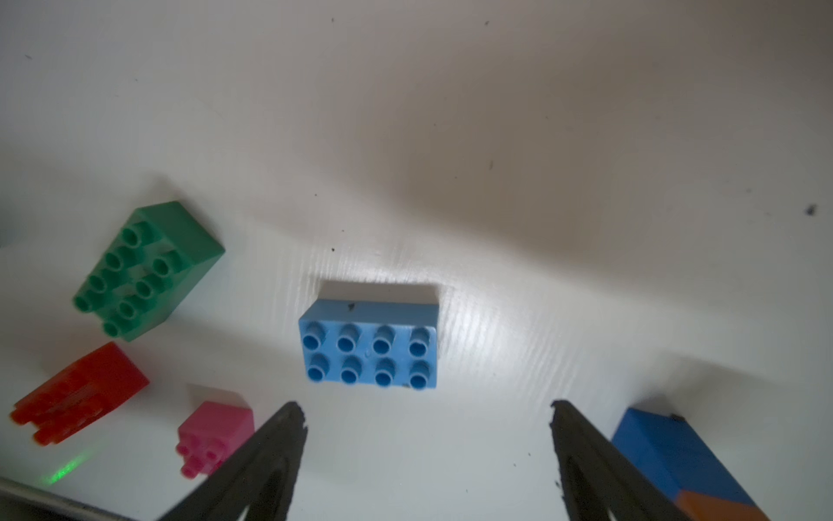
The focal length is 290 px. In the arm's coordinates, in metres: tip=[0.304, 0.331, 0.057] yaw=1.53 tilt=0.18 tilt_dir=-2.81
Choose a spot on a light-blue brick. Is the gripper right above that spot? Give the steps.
Light-blue brick: at (369, 350)
Spot straight below the gripper: (427, 353)
Offset right in the image: about -0.027 m
Offset up in the image: about 0.000 m
Image right, in the arm's axes = (cos(yaw), sin(yaw)) = (cos(1.53), sin(1.53)) = (0.041, 0.999)
Image up, in the arm's axes = (-sin(yaw), cos(yaw)) = (-0.999, 0.041)
Move = offset right * image right + offset up * image up = -0.027 * (0.041, 0.999) + 0.000 * (-0.999, 0.041) = (-0.001, -0.027) m
Target = tip + move = (0.304, 0.331) + (-0.001, -0.027) = (0.303, 0.304) m
Distance to move = sqrt((-0.001)^2 + (-0.027)^2) = 0.027 m
Lined up (within 0.02 m)? 0.027 >= 0.02, so no
